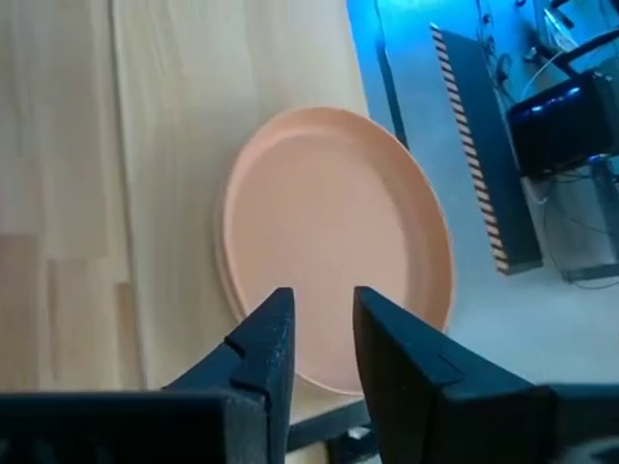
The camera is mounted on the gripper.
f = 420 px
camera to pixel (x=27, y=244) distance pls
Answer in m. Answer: That's 0.307 metres.
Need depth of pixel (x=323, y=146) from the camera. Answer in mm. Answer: The depth is 296 millimetres.
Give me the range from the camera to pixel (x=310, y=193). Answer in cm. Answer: That's 29.1 centimetres.
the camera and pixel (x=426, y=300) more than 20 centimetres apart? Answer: yes
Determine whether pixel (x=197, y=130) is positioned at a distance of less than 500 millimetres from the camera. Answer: yes
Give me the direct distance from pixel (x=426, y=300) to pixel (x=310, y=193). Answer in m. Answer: 0.117 metres or so.
